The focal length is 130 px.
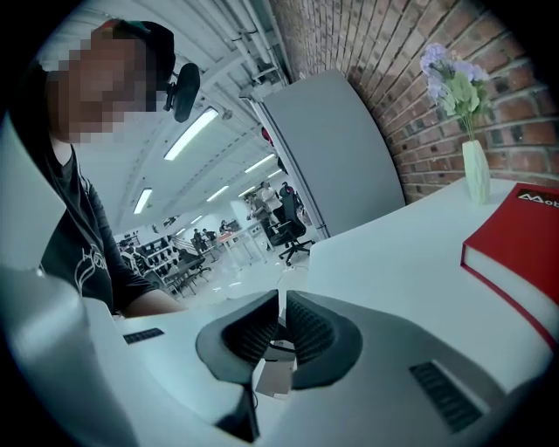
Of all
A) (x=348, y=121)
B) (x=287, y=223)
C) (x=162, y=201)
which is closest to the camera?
(x=348, y=121)

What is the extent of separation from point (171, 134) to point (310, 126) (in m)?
2.670

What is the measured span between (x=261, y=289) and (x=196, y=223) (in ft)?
11.366

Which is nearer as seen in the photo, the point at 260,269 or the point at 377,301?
the point at 377,301

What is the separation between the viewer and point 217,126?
7.450 ft

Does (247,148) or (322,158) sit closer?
(322,158)

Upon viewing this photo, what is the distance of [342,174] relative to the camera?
2.181 feet

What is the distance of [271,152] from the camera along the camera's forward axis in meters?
3.770

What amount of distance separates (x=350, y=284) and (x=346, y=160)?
2.196 ft

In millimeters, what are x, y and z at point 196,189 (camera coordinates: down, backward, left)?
(-1086, -3720, 2714)

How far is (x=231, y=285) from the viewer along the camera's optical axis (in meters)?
2.390

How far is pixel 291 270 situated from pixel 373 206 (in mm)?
1591

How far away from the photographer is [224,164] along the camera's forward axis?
3541 mm

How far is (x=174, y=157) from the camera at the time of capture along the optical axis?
1894 millimetres

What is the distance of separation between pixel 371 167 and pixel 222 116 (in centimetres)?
226.1

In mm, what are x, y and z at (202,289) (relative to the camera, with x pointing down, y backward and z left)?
(1645, -2772, 1947)

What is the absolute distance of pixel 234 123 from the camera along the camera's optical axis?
2486 millimetres

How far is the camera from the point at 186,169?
3.067 m

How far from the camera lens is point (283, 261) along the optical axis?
2.345m

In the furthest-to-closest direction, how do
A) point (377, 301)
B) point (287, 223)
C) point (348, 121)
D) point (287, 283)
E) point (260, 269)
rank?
point (260, 269) → point (287, 223) → point (287, 283) → point (348, 121) → point (377, 301)

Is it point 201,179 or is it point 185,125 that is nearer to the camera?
point 185,125

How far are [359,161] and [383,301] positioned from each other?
0.720m

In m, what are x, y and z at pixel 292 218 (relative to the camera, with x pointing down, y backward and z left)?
(-0.071, -2.191, -0.186)
